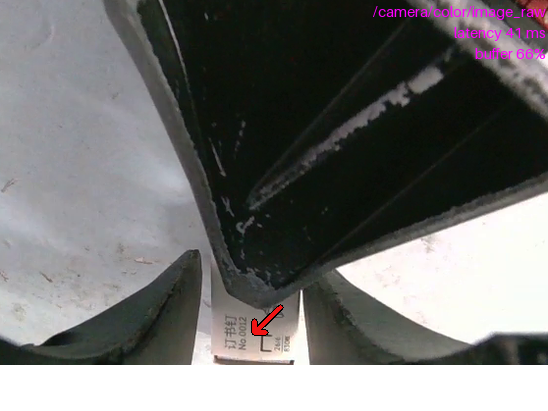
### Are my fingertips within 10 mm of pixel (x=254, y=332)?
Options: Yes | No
No

